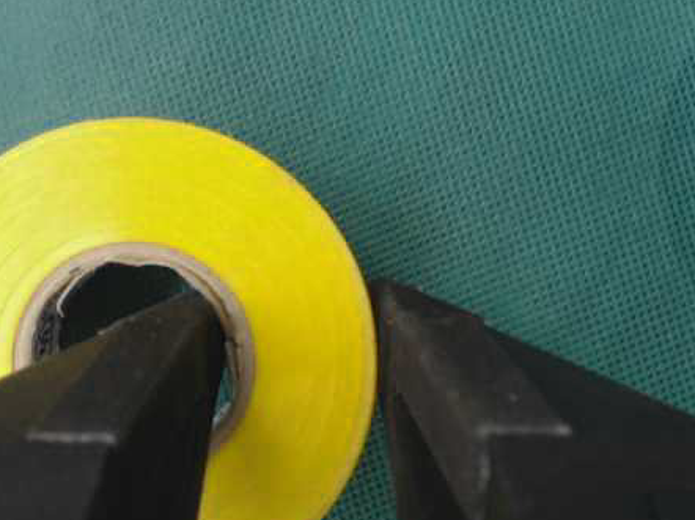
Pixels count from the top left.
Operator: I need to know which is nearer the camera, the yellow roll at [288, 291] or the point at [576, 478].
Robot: point at [576, 478]
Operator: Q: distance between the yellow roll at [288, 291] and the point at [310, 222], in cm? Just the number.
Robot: 1.0
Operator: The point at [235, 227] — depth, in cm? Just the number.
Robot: 14.5
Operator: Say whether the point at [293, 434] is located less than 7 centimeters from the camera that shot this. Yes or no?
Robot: no
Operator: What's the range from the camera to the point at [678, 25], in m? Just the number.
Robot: 0.172
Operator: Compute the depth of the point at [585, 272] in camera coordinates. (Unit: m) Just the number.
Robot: 0.172
